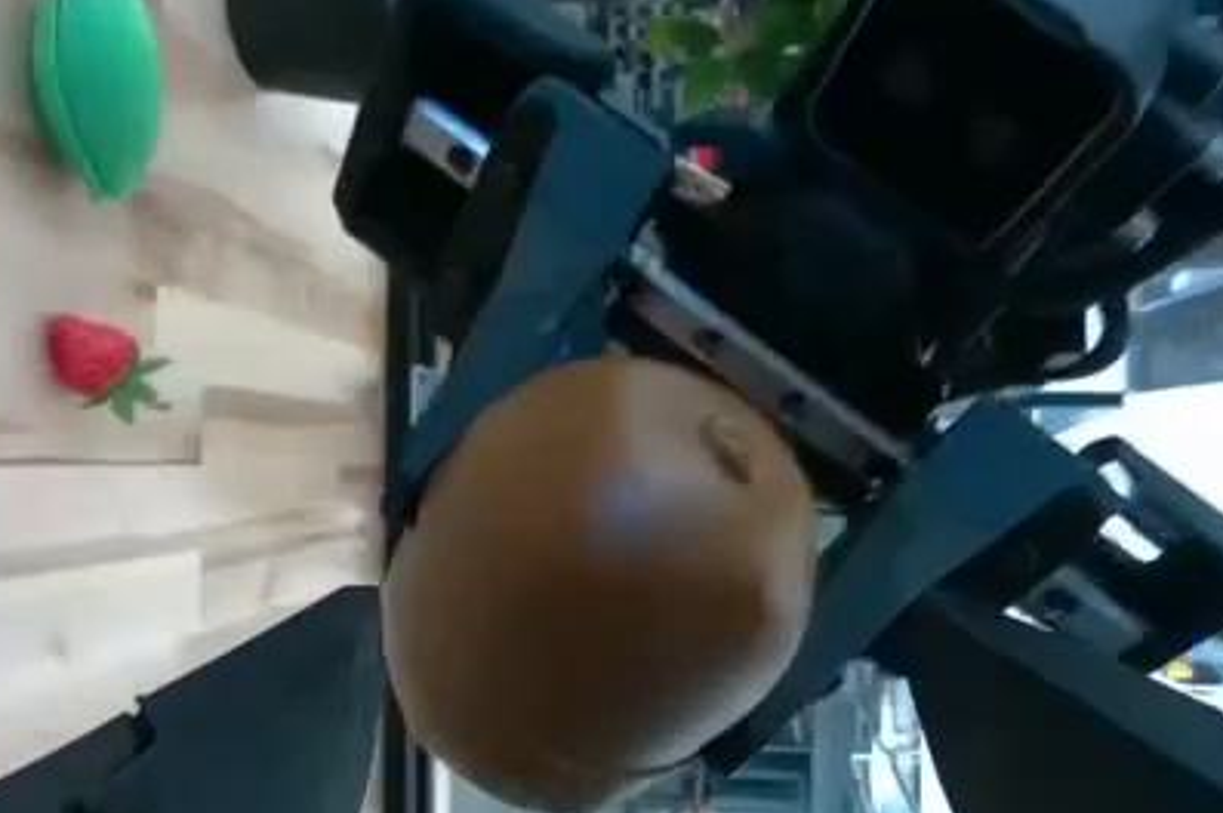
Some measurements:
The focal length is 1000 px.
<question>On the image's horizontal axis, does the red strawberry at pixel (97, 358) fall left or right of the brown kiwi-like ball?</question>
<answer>Left</answer>
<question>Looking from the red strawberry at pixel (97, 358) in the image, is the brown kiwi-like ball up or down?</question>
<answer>Down</answer>
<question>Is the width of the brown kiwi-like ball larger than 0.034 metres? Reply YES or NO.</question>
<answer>YES</answer>
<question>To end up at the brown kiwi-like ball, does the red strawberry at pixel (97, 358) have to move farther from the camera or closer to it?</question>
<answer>Closer</answer>
